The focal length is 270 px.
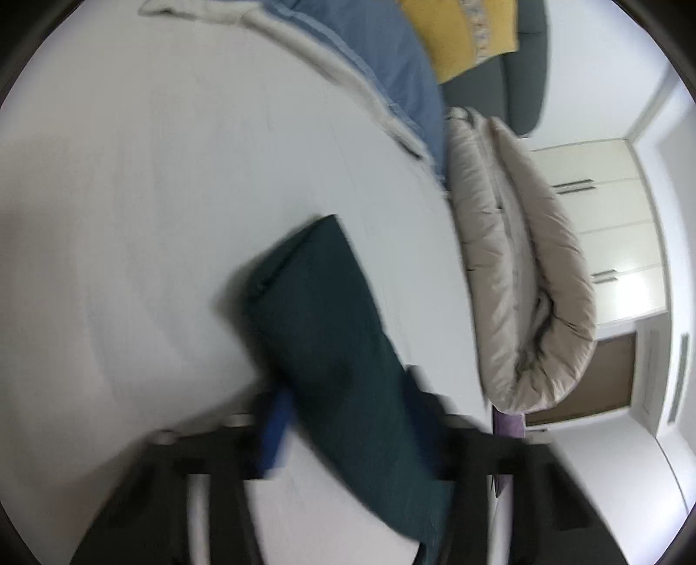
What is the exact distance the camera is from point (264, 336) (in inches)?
4.06

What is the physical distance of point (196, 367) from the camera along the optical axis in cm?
7.6

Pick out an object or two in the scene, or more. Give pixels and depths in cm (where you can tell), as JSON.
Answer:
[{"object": "duvet", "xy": [522, 278], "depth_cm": 58.4}, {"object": "blue pillow", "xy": [383, 74]}, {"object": "yellow cushion", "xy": [465, 39]}]

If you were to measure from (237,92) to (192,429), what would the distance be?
0.543 feet

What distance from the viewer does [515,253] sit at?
0.58 metres

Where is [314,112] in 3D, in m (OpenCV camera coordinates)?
(-0.026, -0.149, 0.173)

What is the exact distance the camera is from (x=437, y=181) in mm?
584

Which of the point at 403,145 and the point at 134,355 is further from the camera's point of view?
the point at 403,145

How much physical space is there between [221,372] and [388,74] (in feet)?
1.44

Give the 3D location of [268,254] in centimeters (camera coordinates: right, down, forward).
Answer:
(-3.6, -2.0, 11.5)

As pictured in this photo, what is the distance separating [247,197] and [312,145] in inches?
3.24

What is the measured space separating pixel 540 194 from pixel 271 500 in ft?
2.57

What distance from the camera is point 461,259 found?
604 mm

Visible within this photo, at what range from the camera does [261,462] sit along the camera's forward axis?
0.199 ft

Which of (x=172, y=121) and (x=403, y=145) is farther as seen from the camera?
(x=403, y=145)

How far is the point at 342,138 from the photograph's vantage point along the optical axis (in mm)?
202

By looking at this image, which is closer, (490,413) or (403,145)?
(403,145)

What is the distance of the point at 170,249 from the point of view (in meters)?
0.08
